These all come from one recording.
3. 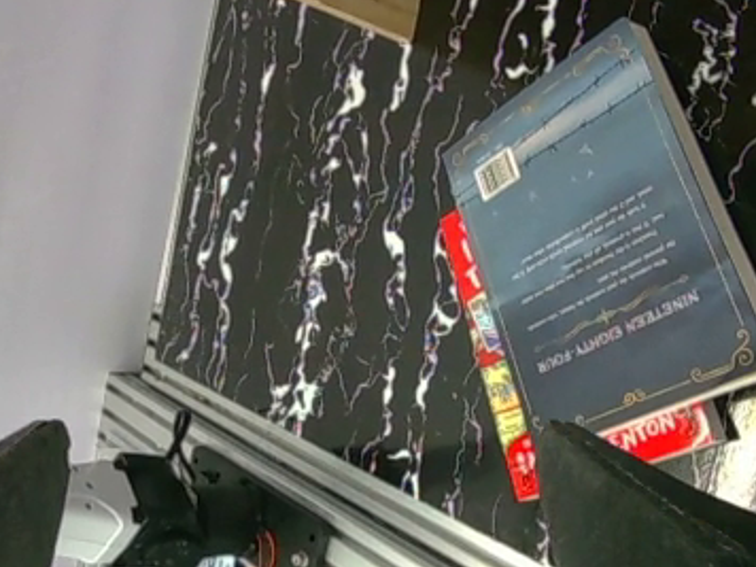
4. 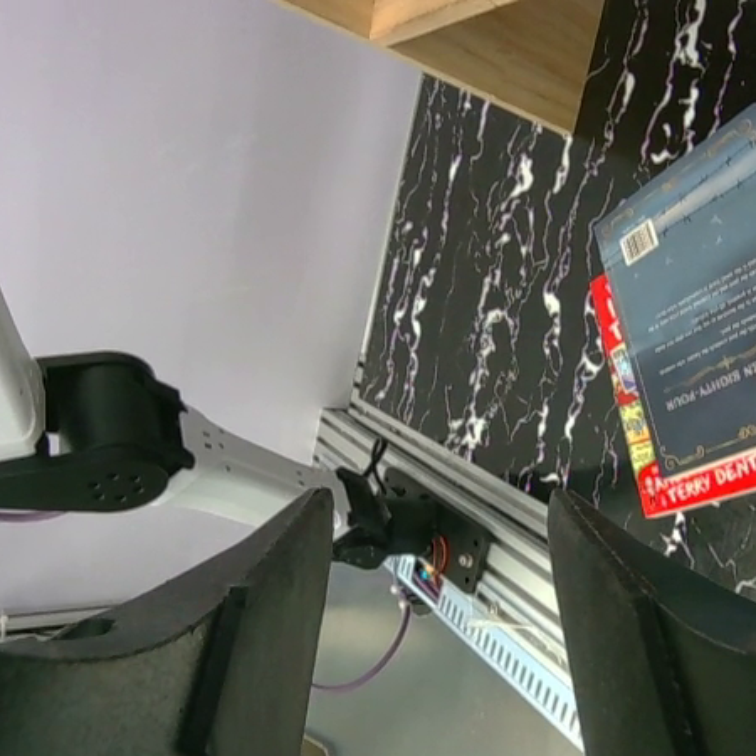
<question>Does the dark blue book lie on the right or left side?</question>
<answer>Right</answer>
